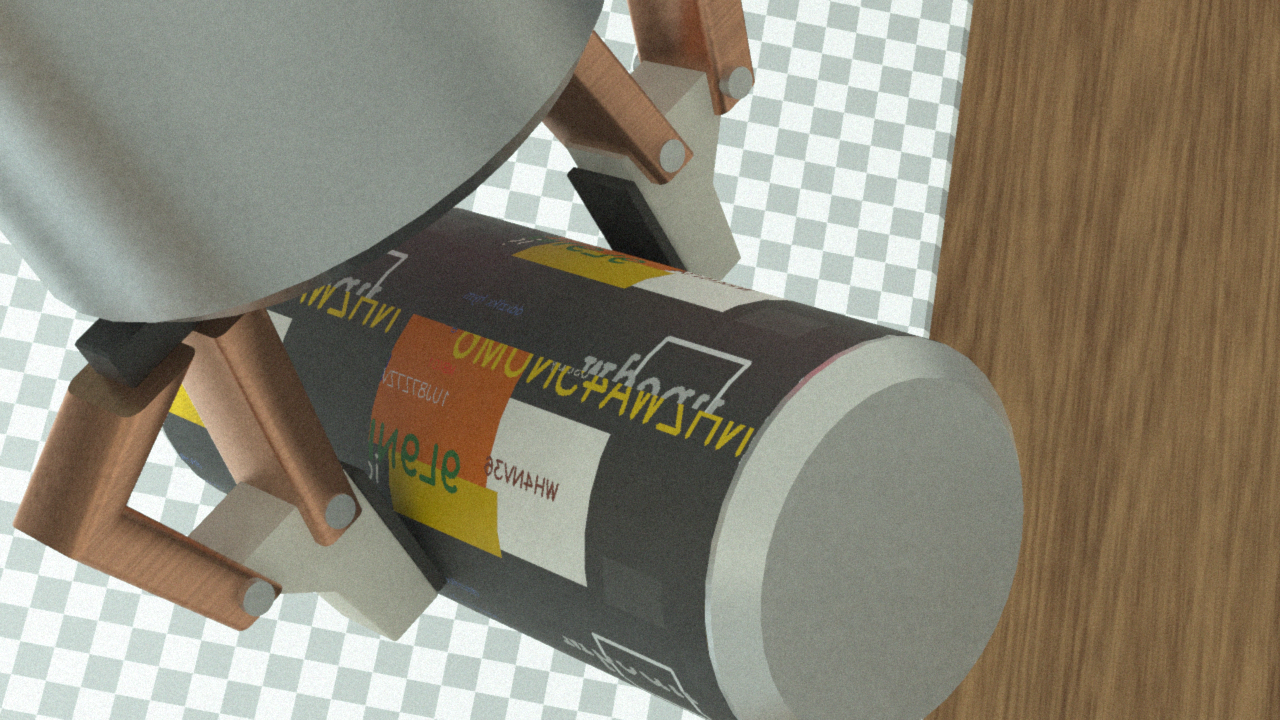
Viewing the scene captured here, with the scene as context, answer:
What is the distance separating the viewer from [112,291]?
0.28m

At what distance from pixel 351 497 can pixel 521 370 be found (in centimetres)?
2.7

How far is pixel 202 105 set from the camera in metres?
0.26

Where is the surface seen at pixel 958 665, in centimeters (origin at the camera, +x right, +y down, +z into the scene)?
(3.9, 3.8, 31.0)

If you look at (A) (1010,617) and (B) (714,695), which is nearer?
(B) (714,695)

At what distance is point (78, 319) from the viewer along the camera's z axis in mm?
661

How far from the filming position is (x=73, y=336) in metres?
0.66

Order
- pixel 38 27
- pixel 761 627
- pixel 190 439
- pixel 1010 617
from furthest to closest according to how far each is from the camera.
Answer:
pixel 1010 617
pixel 190 439
pixel 761 627
pixel 38 27

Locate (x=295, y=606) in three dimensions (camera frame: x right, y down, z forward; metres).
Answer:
(-0.087, 0.063, 0.637)

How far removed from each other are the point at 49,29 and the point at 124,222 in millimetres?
26

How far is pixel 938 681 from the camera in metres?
0.31

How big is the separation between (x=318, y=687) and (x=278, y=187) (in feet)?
1.23

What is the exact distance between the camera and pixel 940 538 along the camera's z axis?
0.992ft

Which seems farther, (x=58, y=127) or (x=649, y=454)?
(x=649, y=454)

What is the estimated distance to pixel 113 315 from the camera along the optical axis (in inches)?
11.38

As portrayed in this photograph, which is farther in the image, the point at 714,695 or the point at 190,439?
the point at 190,439

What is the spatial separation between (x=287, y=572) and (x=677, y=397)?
57 mm

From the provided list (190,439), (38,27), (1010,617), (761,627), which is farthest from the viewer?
(1010,617)

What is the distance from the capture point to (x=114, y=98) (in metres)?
0.26

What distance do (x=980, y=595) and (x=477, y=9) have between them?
0.10 metres

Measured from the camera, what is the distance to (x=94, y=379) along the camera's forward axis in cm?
30.4

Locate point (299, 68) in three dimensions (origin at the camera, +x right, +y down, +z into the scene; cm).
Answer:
(-3.6, -3.1, 26.3)
